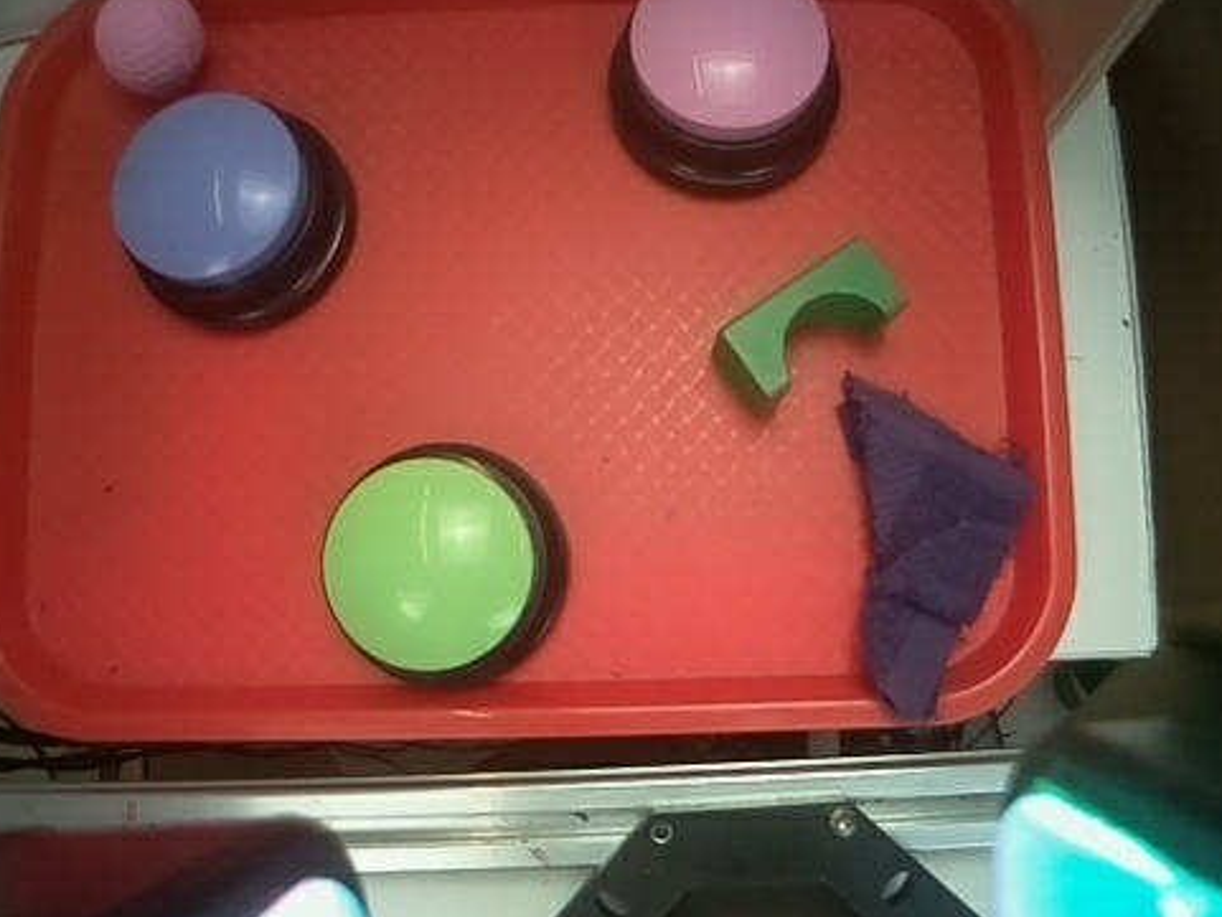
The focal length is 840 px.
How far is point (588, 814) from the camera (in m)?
0.280
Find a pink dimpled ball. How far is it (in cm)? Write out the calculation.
Pixel: (148, 36)
Edge pixels: (95, 39), (204, 39)
Span in the image = 204 − 95 = 109 px
Real span ≈ 4.0 cm
Distance from the camera = focal length × real span / span in the image = 840 × 4.0 / 109 = 30.8 cm
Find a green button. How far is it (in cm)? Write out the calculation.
Pixel: (435, 562)
Edge pixels: (323, 565), (562, 565)
Span in the image = 562 − 323 = 239 px
Real span ≈ 7.8 cm
Distance from the camera = focal length × real span / span in the image = 840 × 7.8 / 239 = 27.4 cm
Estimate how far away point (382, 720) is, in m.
0.287
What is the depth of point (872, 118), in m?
0.320
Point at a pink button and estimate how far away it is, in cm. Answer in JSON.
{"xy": [727, 46], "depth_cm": 28.4}
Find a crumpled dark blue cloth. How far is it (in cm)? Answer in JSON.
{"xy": [933, 544], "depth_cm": 28.8}
